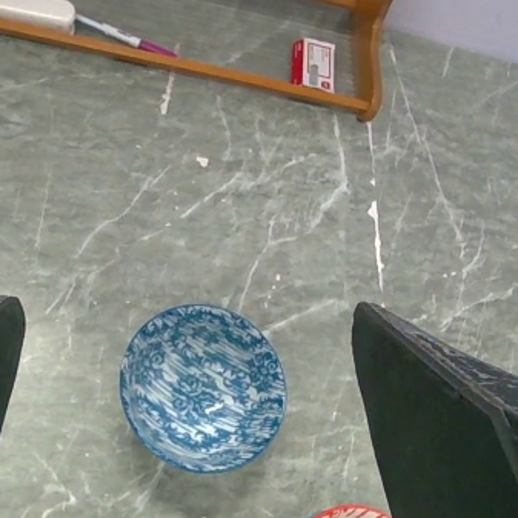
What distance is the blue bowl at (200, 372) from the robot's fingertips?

roughly 13 inches

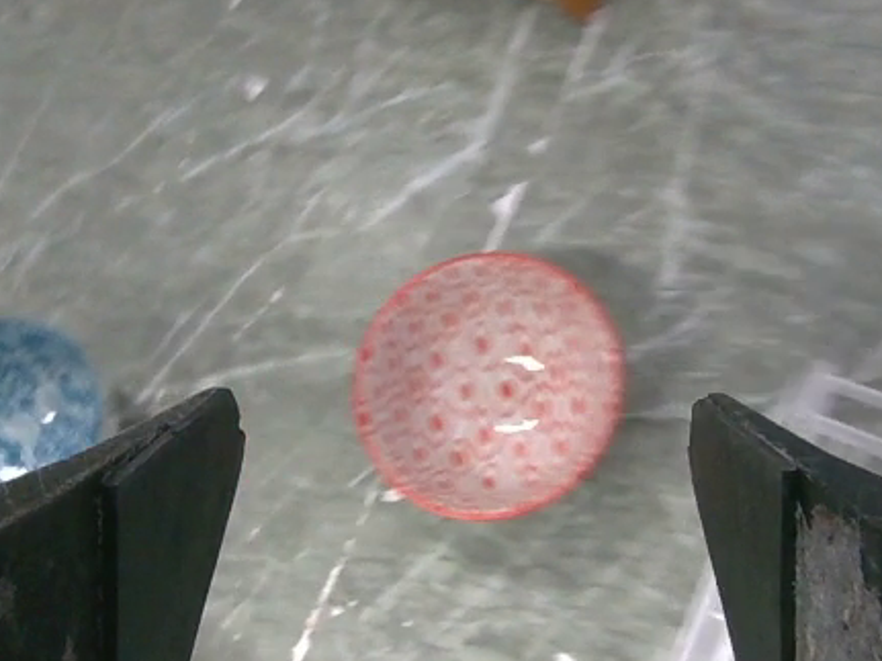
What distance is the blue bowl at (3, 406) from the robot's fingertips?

roughly 15 inches

